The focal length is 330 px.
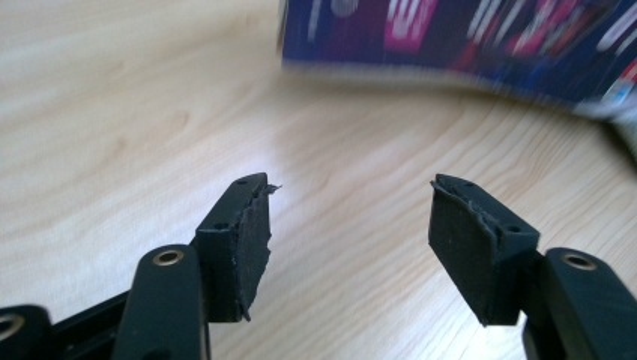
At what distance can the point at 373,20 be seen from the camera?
7.88 inches

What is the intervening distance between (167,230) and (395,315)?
136 millimetres

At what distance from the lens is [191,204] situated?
0.192 metres

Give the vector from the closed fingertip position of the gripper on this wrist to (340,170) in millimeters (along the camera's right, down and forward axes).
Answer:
(4, -14, 102)

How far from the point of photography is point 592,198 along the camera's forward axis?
0.230 m

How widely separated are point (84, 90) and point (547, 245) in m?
0.322

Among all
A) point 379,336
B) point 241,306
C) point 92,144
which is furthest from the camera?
point 92,144

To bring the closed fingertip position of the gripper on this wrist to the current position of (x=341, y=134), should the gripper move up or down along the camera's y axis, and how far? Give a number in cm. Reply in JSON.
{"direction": "up", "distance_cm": 4.0}

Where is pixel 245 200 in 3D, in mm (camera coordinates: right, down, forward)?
(-19, 5, 84)

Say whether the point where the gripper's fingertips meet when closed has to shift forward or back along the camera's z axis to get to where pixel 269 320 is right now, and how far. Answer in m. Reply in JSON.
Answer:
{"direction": "forward", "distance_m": 0.056}

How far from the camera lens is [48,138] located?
7.83 inches

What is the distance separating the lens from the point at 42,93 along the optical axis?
21.3cm

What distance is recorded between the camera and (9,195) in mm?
180

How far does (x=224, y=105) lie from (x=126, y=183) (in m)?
0.080

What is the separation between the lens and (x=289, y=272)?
0.595 feet

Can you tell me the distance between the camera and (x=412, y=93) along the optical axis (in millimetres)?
254

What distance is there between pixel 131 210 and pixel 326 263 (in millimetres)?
116

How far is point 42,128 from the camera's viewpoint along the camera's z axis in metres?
0.202

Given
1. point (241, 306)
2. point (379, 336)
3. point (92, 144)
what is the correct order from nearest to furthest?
point (241, 306) → point (379, 336) → point (92, 144)

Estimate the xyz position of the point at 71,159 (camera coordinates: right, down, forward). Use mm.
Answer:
(-149, -13, 195)

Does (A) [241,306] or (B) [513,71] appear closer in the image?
(A) [241,306]

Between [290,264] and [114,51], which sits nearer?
[290,264]

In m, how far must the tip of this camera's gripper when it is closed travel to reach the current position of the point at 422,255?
0.104

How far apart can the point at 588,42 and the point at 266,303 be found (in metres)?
0.259

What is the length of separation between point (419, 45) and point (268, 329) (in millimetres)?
195

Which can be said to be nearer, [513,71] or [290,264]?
[290,264]

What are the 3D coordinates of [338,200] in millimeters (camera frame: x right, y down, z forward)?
(12, 12, 205)
